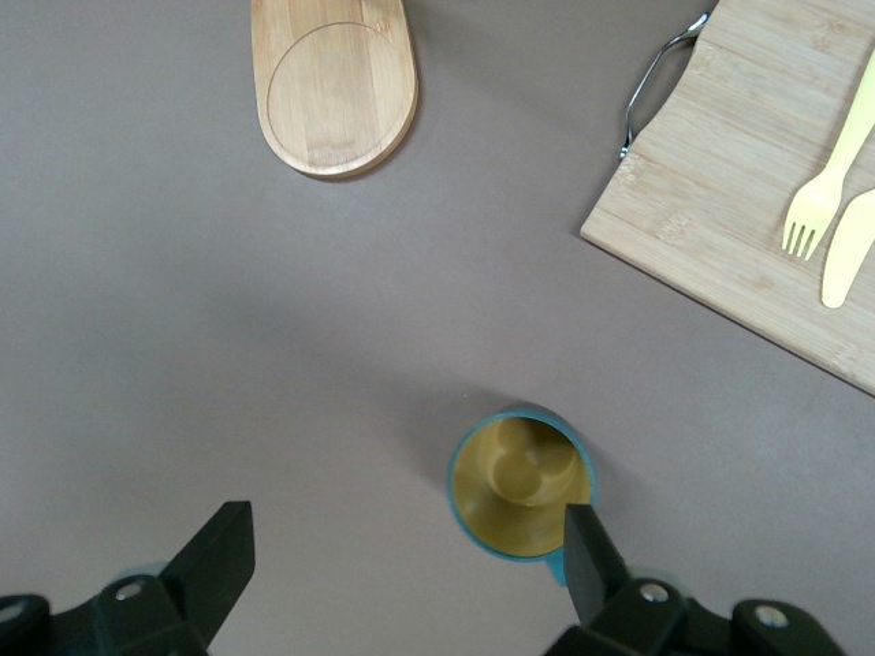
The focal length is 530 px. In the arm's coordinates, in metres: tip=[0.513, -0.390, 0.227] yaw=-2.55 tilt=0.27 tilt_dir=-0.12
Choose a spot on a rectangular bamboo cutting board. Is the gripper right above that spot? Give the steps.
Rectangular bamboo cutting board: at (691, 208)
Where the gripper would land: (492, 444)
Gap right in the image ≈ 0.141 m
Gap up in the image ≈ 0.160 m
Image right, in the arm's axes = (cos(yaw), sin(yaw)) = (cos(-2.55), sin(-2.55)) = (-0.830, -0.558)
Image up, in the arm's axes = (-sin(yaw), cos(yaw)) = (0.558, -0.830)
Move = gap right × image right + gap up × image up = 0.141 × (-0.830, -0.558) + 0.160 × (0.558, -0.830) = (-0.028, -0.211) m
New position = tip + move = (0.513, -0.390) + (-0.028, -0.211) = (0.485, -0.601) m
Distance to move = √((-0.028)² + (-0.211)²) = 0.213 m
Lined up (within 0.02 m)? 0.213 ≥ 0.02, so no
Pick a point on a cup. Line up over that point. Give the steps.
Cup: at (521, 465)
Where the gripper would land: (492, 444)
Gap right in the image ≈ 0.020 m
Gap up in the image ≈ -0.015 m
Image right, in the arm's axes = (cos(yaw), sin(yaw)) = (cos(-2.55), sin(-2.55)) = (-0.830, -0.558)
Image up, in the arm's axes = (-sin(yaw), cos(yaw)) = (0.558, -0.830)
Move = gap right × image right + gap up × image up = 0.020 × (-0.830, -0.558) + (-0.015) × (0.558, -0.830) = (-0.025, 0.001) m
New position = tip + move = (0.513, -0.390) + (-0.025, 0.001) = (0.488, -0.389) m
Distance to move = √((-0.025)² + 0.001²) = 0.025 m
Lined up already (within 0.02 m)? 0.025 ≥ 0.02, so no
